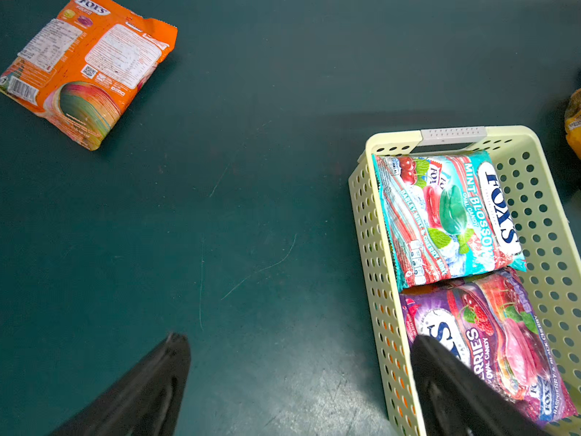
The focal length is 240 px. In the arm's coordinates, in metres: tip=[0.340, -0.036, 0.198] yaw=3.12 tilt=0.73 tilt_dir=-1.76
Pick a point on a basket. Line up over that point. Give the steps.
Basket: at (555, 279)
Spot straight below the gripper: (275, 303)
Error right in the picture ≈ 0.301 m
Error up in the picture ≈ 0.023 m
Picture right, in the arm's axes = (cos(yaw), sin(yaw)) = (cos(3.12), sin(3.12)) = (-1.000, 0.022)
Picture up, in the arm's axes = (-sin(yaw), cos(yaw)) = (-0.022, -1.000)
Move = error right × picture right + error up × picture up = 0.301 × (-1.000, 0.022) + 0.023 × (-0.022, -1.000) = (-0.302, -0.016) m
New position = tip + move = (0.340, -0.036) + (-0.302, -0.016) = (0.038, -0.052) m
Length of the move = √((-0.302)² + (-0.016)²) = 0.302 m
Lined up to begin with (within 0.02 m)? 0.302 ≥ 0.02, so no
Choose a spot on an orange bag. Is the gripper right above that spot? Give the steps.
Orange bag: at (77, 73)
Spot straight below the gripper: (275, 303)
Error right in the picture ≈ -0.229 m
Error up in the picture ≈ 0.233 m
Picture right, in the arm's axes = (cos(yaw), sin(yaw)) = (cos(3.12), sin(3.12)) = (-1.000, 0.022)
Picture up, in the arm's axes = (-sin(yaw), cos(yaw)) = (-0.022, -1.000)
Move = error right × picture right + error up × picture up = -0.229 × (-1.000, 0.022) + 0.233 × (-0.022, -1.000) = (0.224, -0.238) m
New position = tip + move = (0.340, -0.036) + (0.224, -0.238) = (0.564, -0.274) m
Length of the move = √(0.224² + (-0.238)²) = 0.327 m
Lined up (within 0.02 m)? 0.327 ≥ 0.02, so no
